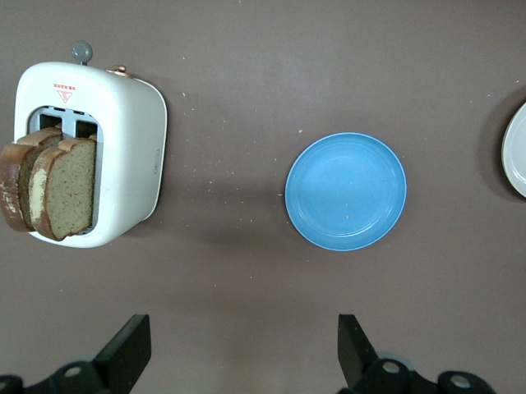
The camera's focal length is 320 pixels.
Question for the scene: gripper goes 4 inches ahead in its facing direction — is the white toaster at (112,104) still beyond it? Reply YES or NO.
YES

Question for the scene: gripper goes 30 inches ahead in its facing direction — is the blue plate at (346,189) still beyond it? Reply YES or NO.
NO

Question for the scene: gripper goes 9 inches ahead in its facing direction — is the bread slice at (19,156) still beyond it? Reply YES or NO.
NO

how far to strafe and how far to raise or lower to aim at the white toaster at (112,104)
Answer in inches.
6.5 inches to the left; 6.1 inches up

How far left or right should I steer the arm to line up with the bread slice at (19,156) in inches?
9.2 inches to the left

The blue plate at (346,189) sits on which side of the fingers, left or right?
Right

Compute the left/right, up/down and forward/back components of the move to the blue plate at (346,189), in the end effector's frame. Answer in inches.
5.7 inches to the right; 1.9 inches up; 14.9 inches forward

